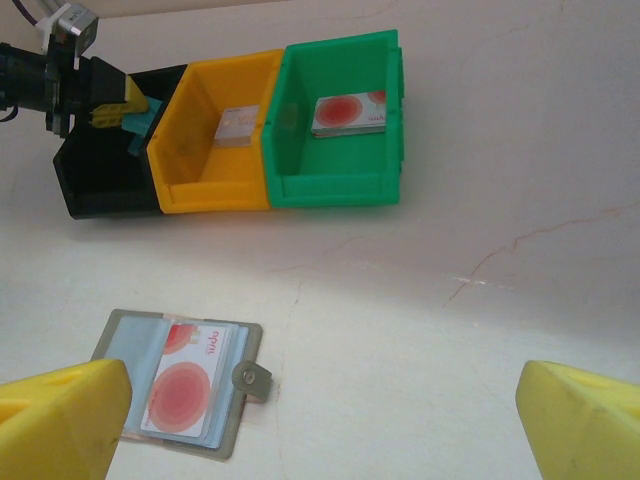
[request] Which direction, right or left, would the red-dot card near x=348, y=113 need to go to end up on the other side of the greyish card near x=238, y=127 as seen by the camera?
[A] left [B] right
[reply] A
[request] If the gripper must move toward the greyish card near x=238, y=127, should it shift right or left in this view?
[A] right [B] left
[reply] B
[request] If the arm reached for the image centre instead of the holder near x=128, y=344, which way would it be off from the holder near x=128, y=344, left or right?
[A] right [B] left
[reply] A
